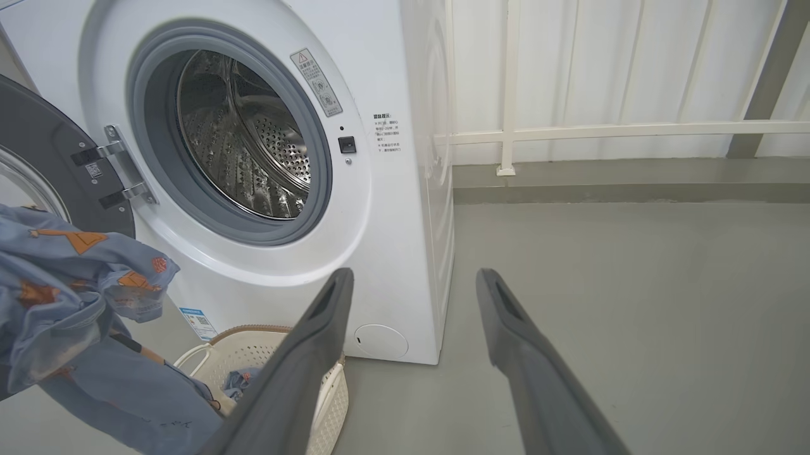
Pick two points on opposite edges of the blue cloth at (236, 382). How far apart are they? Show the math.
True span ≈ 6.1 cm
Opposite edges: (227, 395), (248, 367)
Span in the image = √((248 − 227)² + (395 − 367)²) = 35 px
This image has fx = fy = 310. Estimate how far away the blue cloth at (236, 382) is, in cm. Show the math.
Depth = focal length × true span ÷ span in the image = 310 × 6.1 ÷ 35 = 54.0 cm
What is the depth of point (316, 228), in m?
0.492
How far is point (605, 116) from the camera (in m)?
1.058
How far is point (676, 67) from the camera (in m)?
0.936
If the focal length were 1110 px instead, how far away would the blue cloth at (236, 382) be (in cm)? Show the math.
Depth = focal length × true span ÷ span in the image = 1110 × 6.1 ÷ 35 = 193.5 cm
